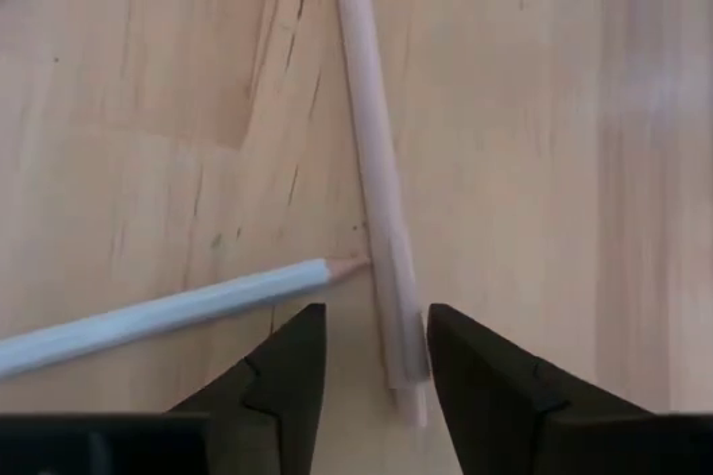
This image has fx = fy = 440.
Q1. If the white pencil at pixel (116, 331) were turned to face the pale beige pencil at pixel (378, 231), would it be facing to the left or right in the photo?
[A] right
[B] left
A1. [A]

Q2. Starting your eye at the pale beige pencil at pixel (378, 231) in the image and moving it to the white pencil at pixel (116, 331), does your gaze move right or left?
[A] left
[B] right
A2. [A]

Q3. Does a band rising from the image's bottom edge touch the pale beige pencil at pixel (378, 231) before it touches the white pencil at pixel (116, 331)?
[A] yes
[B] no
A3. [B]

